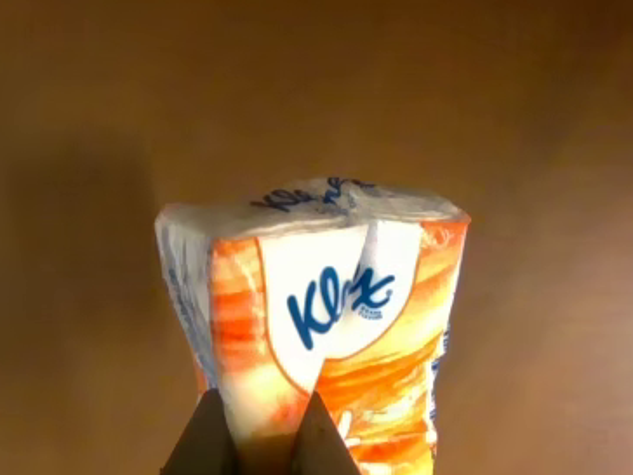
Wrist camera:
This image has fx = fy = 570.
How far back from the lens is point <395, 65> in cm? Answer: 24.2 centimetres
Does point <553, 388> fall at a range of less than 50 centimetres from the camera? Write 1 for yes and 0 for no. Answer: 1
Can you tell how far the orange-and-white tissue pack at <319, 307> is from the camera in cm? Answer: 8.5 centimetres
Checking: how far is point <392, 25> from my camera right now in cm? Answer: 24.3 centimetres
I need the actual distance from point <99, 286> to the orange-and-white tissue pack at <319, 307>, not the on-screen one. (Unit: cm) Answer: 19.5 centimetres
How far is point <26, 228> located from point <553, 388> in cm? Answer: 23.8 centimetres
